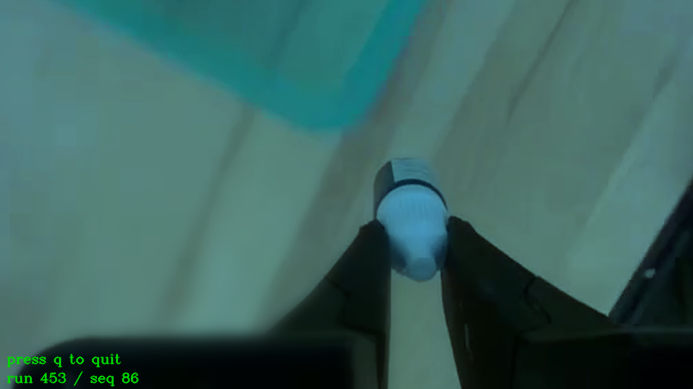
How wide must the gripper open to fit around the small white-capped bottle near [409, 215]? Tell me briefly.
0.015 meters
